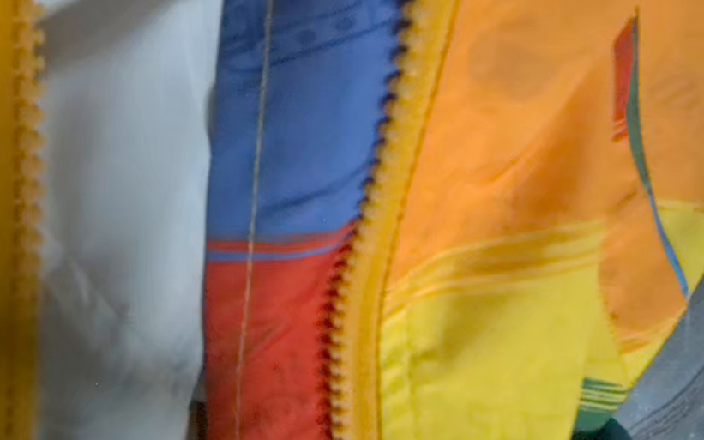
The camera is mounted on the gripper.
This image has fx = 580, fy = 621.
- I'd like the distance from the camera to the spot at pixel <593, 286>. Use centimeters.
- 14.1 cm
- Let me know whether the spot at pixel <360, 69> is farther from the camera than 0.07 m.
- yes
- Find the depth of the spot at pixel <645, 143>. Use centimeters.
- 16.8 cm
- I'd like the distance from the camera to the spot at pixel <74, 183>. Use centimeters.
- 7.7 cm
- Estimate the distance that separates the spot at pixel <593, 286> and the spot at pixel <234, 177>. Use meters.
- 0.084 m
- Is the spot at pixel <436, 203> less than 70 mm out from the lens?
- no
